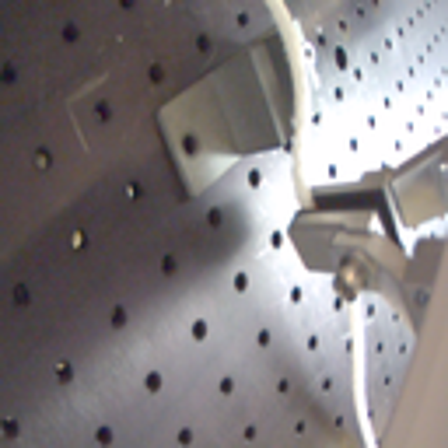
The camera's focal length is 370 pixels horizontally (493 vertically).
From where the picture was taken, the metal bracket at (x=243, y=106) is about 0.138 meters away.
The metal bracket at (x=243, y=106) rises 0.029 meters from the table.
